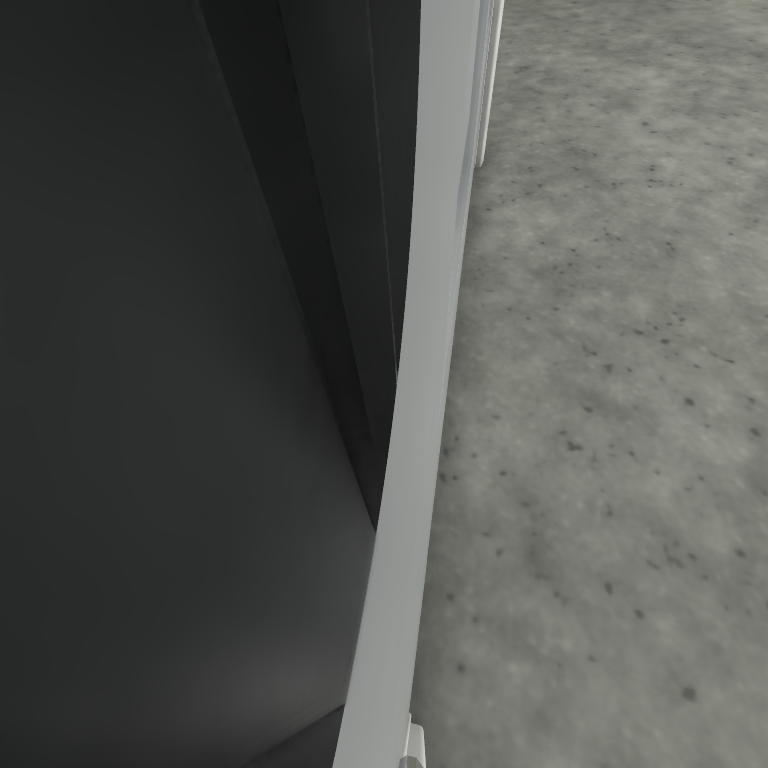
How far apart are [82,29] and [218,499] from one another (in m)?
0.07

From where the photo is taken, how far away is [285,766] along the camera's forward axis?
0.391ft

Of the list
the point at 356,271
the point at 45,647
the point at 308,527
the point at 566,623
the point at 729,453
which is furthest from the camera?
the point at 729,453

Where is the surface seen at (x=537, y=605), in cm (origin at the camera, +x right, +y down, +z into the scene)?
(13.2, 19.0, 34.7)

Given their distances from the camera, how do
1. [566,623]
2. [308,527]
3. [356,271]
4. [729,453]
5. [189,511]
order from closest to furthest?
[189,511]
[356,271]
[308,527]
[566,623]
[729,453]

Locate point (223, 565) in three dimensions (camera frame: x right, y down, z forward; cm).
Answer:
(-3.4, 3.8, 8.5)

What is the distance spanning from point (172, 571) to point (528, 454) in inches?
15.91

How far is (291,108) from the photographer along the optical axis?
0.07 m

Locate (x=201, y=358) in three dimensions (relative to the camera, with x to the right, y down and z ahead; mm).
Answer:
(-31, -4, 70)

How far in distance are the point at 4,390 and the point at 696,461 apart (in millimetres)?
515

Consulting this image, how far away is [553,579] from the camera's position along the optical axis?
1.173 feet

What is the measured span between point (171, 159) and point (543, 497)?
1.359ft

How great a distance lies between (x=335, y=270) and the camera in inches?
3.76

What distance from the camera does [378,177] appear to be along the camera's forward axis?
73 millimetres

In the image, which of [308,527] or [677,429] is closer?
[308,527]

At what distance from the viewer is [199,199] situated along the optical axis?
6.5cm

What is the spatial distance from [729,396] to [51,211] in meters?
0.58

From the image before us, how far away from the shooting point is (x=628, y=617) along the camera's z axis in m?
0.34

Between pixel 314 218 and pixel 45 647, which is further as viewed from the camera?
pixel 314 218

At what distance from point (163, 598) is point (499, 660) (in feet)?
1.14

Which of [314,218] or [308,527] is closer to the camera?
[314,218]

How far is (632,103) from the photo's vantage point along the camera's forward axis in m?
0.83

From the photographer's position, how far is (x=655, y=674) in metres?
0.32
